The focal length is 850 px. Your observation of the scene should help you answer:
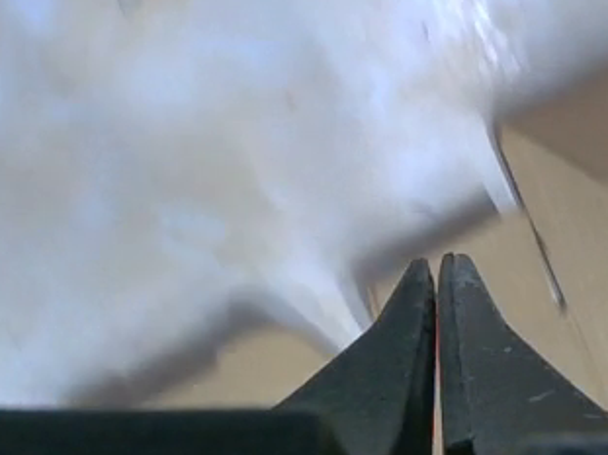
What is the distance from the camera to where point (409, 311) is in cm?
11.5

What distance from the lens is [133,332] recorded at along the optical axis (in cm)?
20.3

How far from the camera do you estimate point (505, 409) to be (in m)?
0.081

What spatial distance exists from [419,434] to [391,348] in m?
0.024

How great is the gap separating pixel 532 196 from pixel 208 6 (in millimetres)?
92

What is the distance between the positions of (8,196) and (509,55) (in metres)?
0.117

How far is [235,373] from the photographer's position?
210 mm

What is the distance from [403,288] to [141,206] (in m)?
0.086

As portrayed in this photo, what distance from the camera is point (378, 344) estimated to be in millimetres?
103

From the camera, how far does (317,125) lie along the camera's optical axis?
0.197 metres

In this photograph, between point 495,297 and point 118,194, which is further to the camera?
point 495,297

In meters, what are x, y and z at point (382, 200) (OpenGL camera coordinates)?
(0.020, 0.007, -0.205)

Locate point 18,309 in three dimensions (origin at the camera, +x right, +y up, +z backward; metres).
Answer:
(-0.061, -0.017, -0.197)

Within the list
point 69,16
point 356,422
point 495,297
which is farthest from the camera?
point 495,297

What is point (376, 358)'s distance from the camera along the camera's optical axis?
3.84 inches

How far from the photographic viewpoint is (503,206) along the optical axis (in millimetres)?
211

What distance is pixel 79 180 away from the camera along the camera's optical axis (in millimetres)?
191

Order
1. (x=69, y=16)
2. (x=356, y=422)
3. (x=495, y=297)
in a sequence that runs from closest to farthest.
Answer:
(x=356, y=422), (x=69, y=16), (x=495, y=297)

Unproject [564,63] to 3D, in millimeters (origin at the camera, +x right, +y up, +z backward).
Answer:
(65, 41, -203)

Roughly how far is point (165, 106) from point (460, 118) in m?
0.069

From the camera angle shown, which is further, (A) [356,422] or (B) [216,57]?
(B) [216,57]

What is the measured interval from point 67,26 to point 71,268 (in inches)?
2.07
